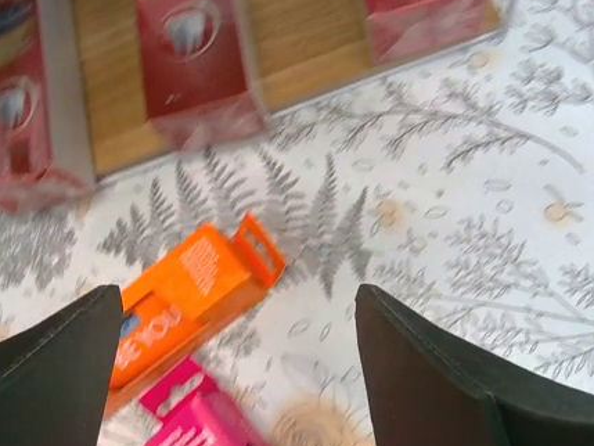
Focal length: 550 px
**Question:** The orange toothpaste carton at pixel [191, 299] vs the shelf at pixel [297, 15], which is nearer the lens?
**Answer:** orange toothpaste carton

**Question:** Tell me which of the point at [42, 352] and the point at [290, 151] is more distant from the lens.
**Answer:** point at [290, 151]

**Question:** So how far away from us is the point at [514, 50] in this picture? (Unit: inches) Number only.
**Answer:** 11.7

